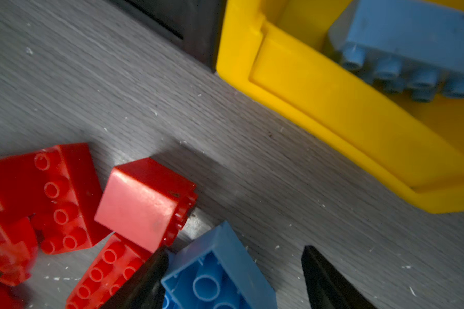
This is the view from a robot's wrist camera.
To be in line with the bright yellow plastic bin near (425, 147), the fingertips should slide seven centimetres right.
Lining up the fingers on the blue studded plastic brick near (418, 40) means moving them seven centimetres right and nine centimetres up.
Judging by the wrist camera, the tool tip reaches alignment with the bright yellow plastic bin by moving up.
